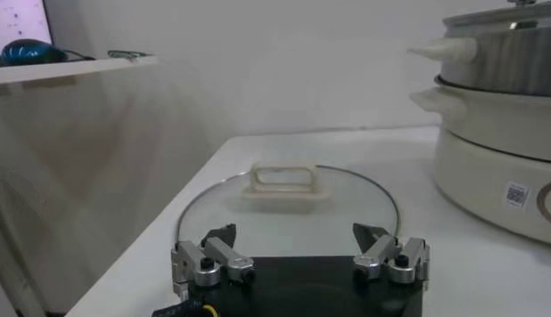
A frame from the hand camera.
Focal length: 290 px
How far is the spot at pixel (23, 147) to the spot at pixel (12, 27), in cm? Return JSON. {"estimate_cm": 36.0}
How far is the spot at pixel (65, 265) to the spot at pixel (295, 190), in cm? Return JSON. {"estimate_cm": 103.6}
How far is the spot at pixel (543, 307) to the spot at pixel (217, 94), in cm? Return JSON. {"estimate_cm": 66.6}
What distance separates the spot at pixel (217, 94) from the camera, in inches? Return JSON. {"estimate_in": 28.4}
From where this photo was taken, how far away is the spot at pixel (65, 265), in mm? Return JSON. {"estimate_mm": 1010}
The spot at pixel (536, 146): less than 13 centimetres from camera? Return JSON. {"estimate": false}
